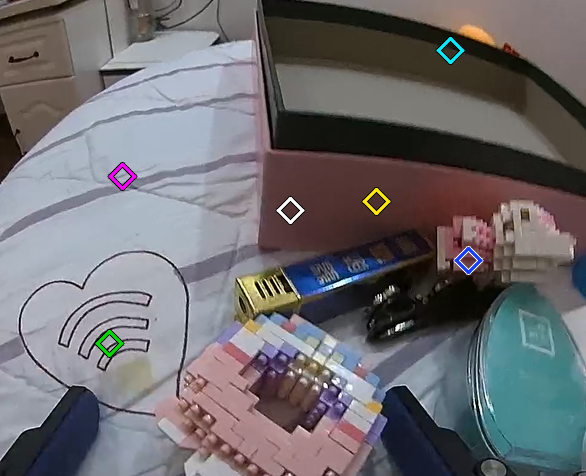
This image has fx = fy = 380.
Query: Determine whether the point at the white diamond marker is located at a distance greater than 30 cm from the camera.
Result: nope
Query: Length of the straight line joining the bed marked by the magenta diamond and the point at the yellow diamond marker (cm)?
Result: 11.7 cm
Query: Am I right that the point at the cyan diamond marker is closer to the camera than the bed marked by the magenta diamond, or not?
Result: nope
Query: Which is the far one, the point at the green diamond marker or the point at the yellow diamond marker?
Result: the point at the yellow diamond marker
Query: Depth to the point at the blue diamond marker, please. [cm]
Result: 12.7 cm
